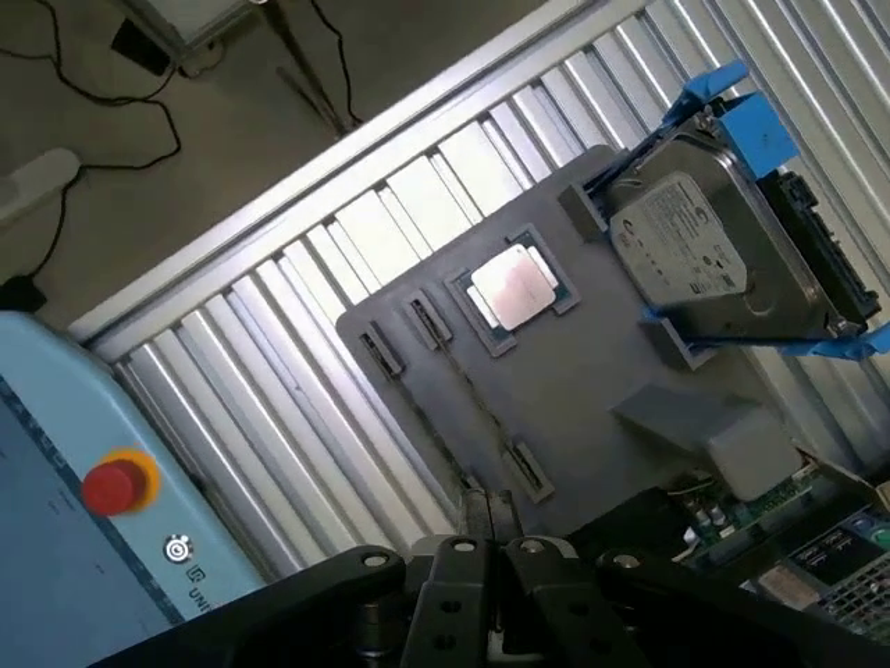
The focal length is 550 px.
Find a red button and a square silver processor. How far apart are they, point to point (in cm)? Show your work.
Red button: pixel (113, 490), depth ≈ 29.4 cm
Square silver processor: pixel (515, 285), depth ≈ 33.0 cm
Offset across the image ≈ 25.0 cm
Depth offset = 33.0 - 29.4 = 3.6 cm
Distance = √(offset across the image² + depth offset²) = √(25.0² + 3.6²) = 25.3 cm
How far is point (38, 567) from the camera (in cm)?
32.1
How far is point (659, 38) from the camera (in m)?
0.352
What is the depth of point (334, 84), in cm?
116.8
